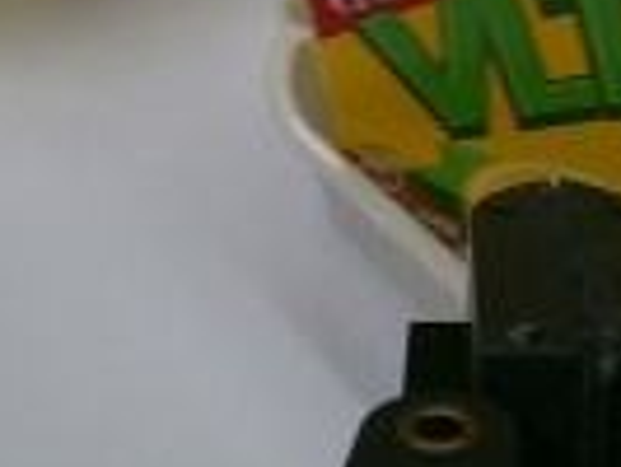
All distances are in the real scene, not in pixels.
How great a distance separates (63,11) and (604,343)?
0.682 ft

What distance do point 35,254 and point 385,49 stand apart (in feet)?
0.319

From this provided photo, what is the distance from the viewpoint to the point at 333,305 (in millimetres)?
202

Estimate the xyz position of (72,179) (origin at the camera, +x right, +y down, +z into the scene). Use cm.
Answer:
(-5.0, -1.2, 22.8)

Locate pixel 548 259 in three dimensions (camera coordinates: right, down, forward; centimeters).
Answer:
(2.1, 0.2, 8.7)

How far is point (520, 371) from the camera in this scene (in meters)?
0.074

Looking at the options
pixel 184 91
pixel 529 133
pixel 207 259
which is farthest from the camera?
pixel 184 91

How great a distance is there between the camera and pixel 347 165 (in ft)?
0.562

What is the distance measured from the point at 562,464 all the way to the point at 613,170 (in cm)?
9.4

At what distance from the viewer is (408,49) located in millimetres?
157

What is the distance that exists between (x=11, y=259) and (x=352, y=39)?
0.098 metres

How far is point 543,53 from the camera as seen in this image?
145 mm

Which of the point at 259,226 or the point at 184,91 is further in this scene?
the point at 184,91

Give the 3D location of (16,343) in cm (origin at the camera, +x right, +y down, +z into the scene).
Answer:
(-5.7, 2.1, 21.0)

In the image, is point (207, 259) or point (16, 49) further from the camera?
point (16, 49)

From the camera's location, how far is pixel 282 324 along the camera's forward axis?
202 mm

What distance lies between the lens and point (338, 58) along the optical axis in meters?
0.165

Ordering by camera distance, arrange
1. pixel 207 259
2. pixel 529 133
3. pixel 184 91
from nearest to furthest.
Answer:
pixel 529 133, pixel 207 259, pixel 184 91

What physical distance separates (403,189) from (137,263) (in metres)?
0.059

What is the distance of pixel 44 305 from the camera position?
8.41 inches

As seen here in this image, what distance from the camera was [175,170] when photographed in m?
0.225

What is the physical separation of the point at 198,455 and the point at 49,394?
33 millimetres
